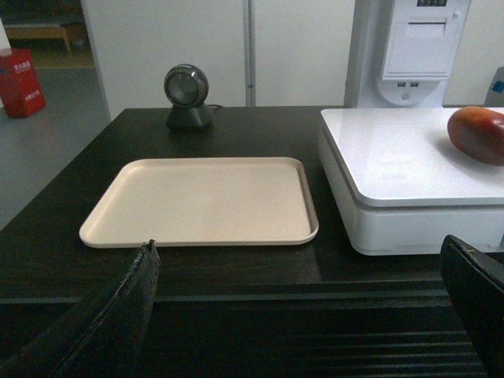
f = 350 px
How big is the sideways gap from the hand to the mango, and which way, in cm? Return JSON. Use signs: + is right.
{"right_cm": 24.2}
Distance the end effector must still advance to draw even with the mango, in cm? Return JSON.
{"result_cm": 27.9}
